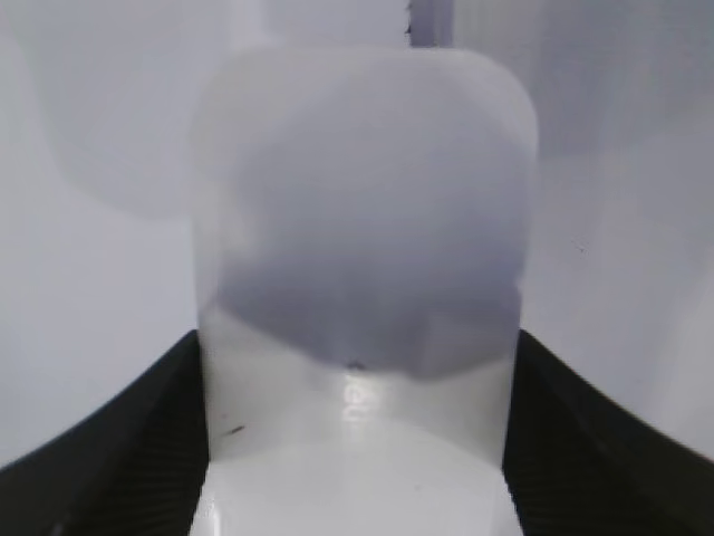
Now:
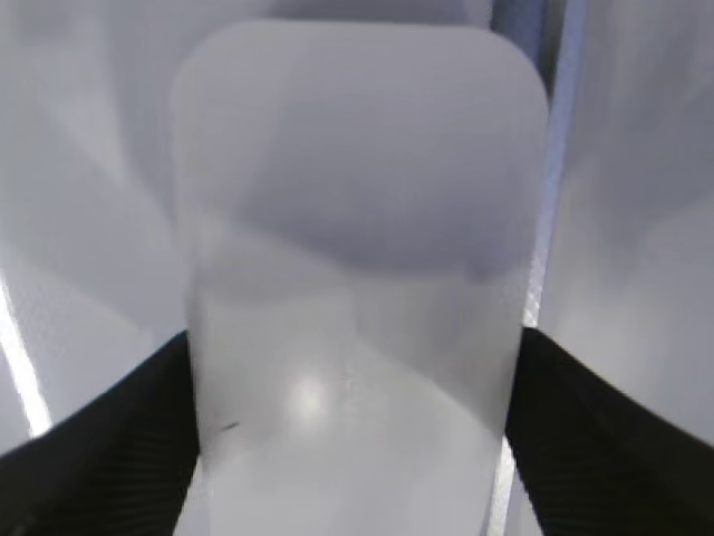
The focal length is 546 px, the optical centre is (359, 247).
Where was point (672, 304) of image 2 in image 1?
[540, 253]
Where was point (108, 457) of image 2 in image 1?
on the gripper
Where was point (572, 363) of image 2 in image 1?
on the gripper
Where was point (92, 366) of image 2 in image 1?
[176, 310]
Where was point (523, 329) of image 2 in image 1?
on the gripper
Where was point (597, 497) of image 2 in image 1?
on the gripper
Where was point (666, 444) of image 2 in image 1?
on the gripper
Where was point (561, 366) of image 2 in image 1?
on the gripper
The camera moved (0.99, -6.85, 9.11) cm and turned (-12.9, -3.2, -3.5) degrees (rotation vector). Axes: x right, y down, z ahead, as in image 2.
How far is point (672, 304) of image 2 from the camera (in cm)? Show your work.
Same point in image 1: (540, 253)
Lens distortion: small
Without the rotation = (540, 253) rotated by (12.9, 3.2, 3.5) degrees = (582, 140)
Disparity in y = 140 - 304 = -164 px
Pixels from centre = 140 - 247 = -107 px
Depth = (focal length * move down - pixels from centre * move ahead) / disparity = (546 * (-6.85) - (-107) * 9.11) / (-164) = (-3740.1 - (-974.77)) / (-164) = -2765.33 / (-164) = 16.9 cm
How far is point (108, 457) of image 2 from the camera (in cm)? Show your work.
Same point in image 1: it moves with the camera, so can't triangulate
Depth ≈ 7.5 cm
